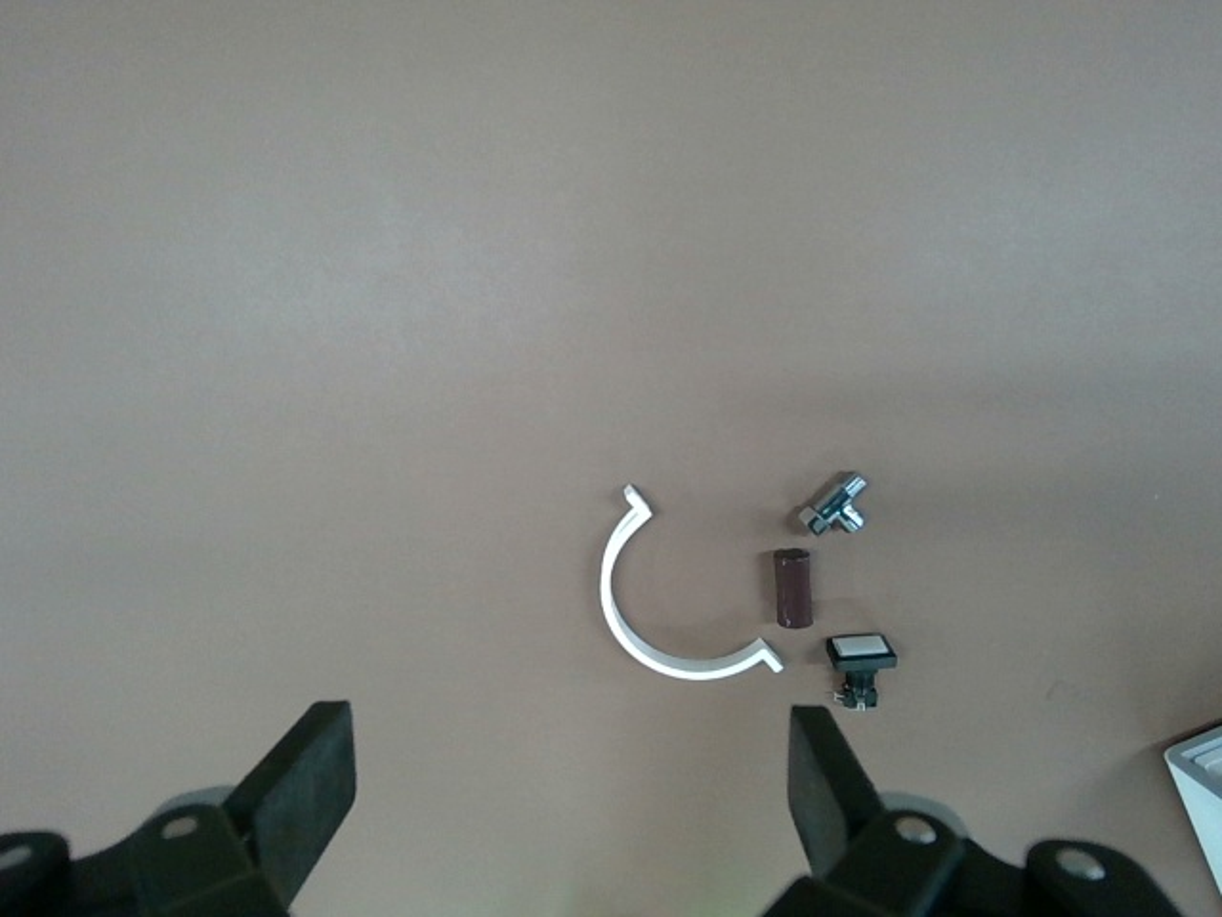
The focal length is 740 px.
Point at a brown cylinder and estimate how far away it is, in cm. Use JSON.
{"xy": [791, 562], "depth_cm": 60.0}
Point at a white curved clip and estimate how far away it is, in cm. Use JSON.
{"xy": [697, 669], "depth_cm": 62.5}
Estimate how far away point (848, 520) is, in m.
0.600
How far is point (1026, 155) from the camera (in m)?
0.563
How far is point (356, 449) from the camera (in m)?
0.616
